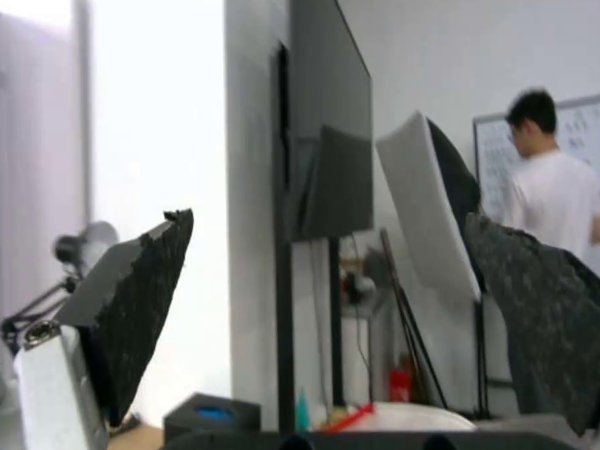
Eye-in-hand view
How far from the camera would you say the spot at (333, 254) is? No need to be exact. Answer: It's 139 centimeters away.
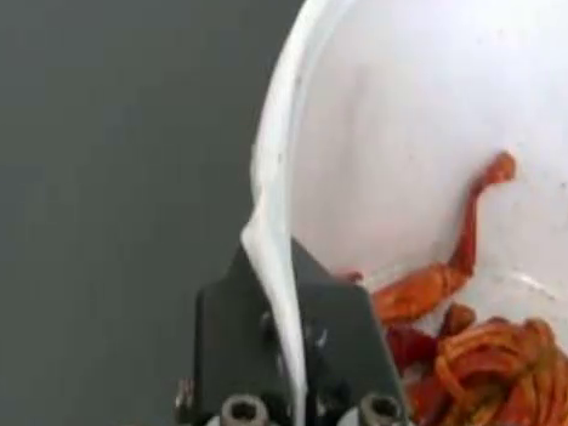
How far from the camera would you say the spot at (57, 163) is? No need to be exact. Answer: It's 21 centimeters away.
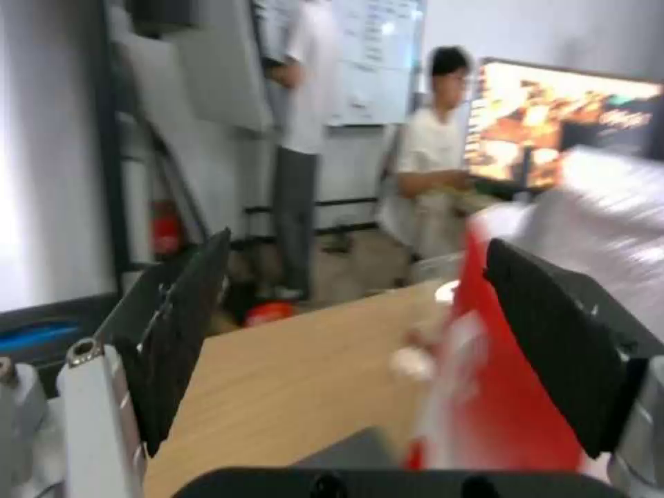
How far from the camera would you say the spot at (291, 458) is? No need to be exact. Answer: It's 45 centimeters away.
